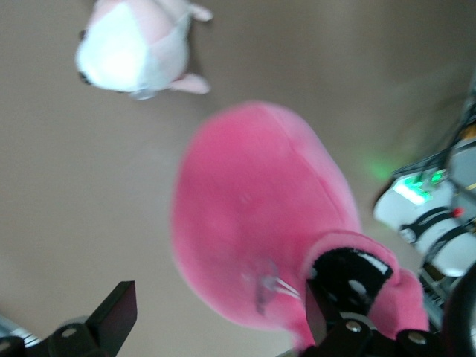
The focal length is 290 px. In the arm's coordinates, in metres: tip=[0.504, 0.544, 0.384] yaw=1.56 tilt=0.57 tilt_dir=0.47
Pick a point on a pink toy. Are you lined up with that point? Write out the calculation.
Pink toy: pixel (265, 219)
Going straight down, the gripper lands at: (216, 268)
Offset right in the image ≈ 0.033 m
Offset up in the image ≈ 0.024 m
Image right, in the arm's axes = (cos(yaw), sin(yaw)) = (cos(1.56), sin(1.56)) = (0.011, 1.000)
Image up, in the arm's axes = (-sin(yaw), cos(yaw)) = (-1.000, 0.011)
Move = offset right × image right + offset up × image up = 0.033 × (0.011, 1.000) + 0.024 × (-1.000, 0.011) = (-0.024, 0.033) m
New position = tip + move = (0.504, 0.544) + (-0.024, 0.033) = (0.480, 0.577) m
Length of the move = √((-0.024)² + 0.033²) = 0.041 m
Lined up (within 0.02 m)? 0.041 ≥ 0.02, so no
